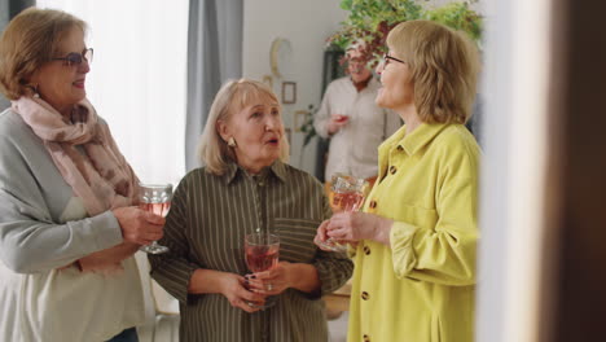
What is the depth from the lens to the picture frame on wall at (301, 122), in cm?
565.2
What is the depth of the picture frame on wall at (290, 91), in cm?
552.0
